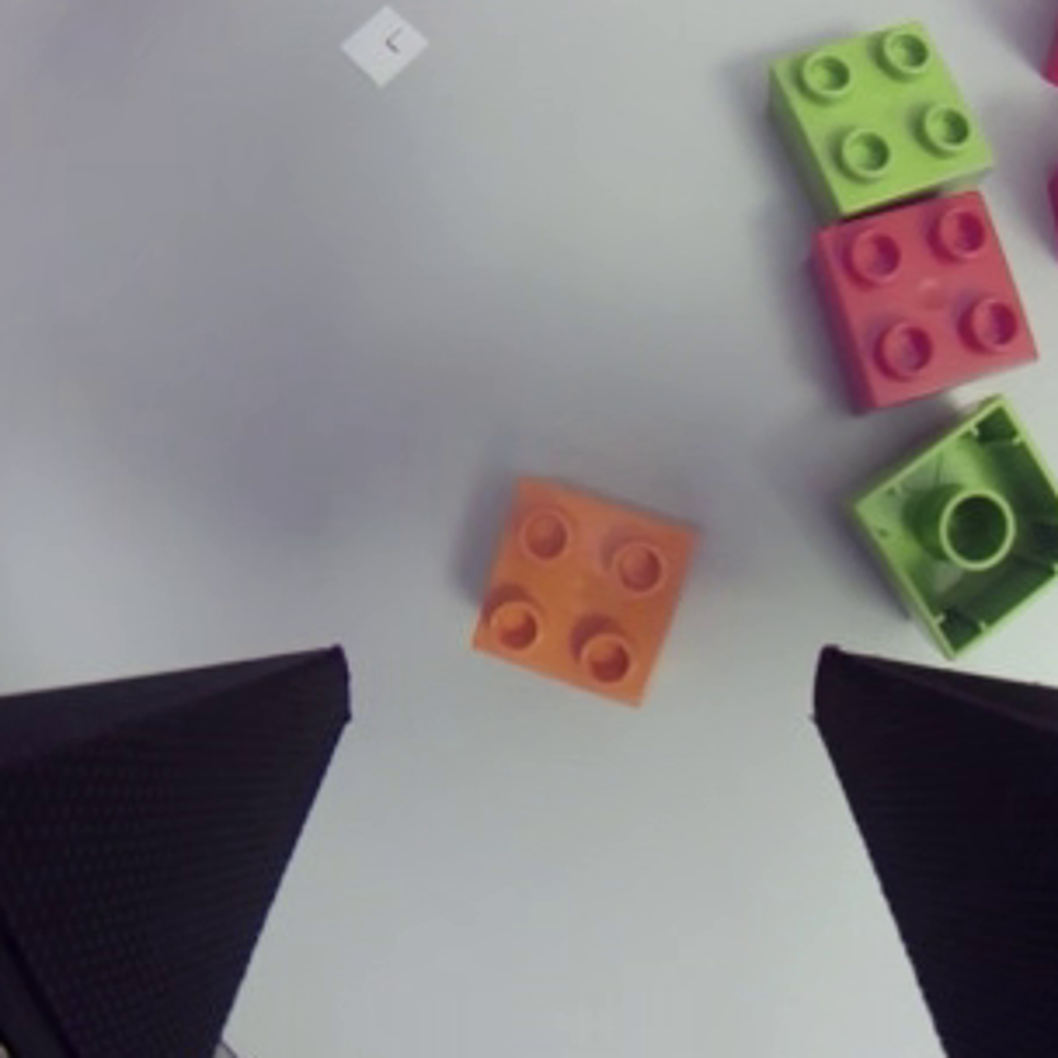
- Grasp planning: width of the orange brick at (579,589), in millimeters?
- Approximately 31 millimeters
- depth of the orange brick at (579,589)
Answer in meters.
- Approximately 0.129 meters
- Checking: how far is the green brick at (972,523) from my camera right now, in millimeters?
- Approximately 122 millimeters
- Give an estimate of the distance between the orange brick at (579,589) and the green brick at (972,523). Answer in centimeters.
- Approximately 6.7 centimeters
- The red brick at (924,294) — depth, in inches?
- Approximately 4.8 inches
